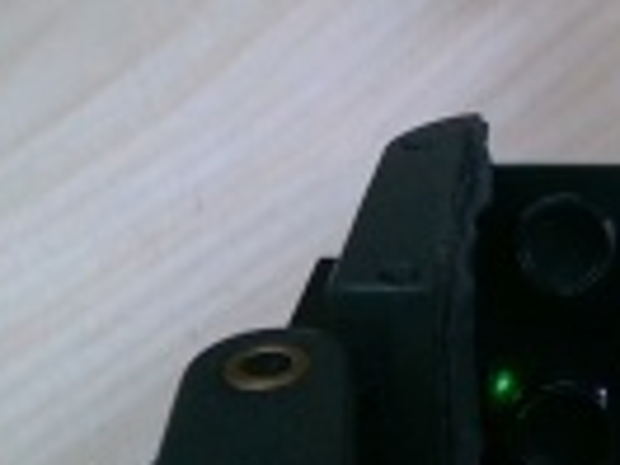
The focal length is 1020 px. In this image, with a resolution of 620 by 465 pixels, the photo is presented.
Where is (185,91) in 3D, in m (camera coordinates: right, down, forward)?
(-0.026, -0.031, 0.235)

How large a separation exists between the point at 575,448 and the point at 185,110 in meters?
0.154

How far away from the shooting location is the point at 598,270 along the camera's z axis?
0.096 meters

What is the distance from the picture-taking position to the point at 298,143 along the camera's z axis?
0.743 ft

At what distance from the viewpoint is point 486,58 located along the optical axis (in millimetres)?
225

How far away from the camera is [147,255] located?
225mm

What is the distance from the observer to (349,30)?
0.233m

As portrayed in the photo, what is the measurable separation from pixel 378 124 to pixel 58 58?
2.90 inches

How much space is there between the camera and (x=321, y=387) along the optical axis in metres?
0.073

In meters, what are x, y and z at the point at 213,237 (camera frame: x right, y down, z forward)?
(-0.019, 0.001, 0.224)

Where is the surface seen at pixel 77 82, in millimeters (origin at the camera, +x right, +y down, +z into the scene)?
(-50, -34, 240)

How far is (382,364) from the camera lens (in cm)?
8.0

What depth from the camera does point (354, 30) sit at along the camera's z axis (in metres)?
0.232

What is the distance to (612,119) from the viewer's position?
21.5cm
